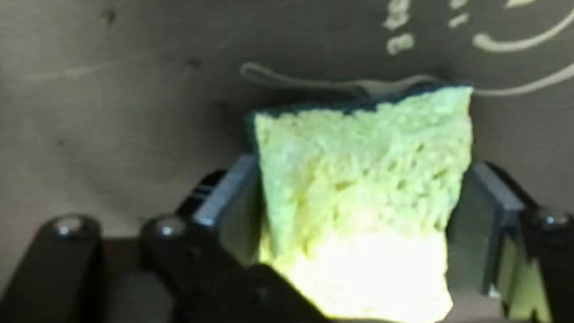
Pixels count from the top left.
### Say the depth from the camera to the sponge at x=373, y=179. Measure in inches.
5.9 inches

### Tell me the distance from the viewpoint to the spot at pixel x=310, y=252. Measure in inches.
6.0 inches

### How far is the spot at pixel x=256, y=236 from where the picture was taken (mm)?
151 millimetres

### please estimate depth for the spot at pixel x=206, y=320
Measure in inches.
3.7 inches

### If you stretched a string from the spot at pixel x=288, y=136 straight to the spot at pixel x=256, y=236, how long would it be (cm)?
2.6 centimetres

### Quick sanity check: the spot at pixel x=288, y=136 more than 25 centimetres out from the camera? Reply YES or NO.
NO

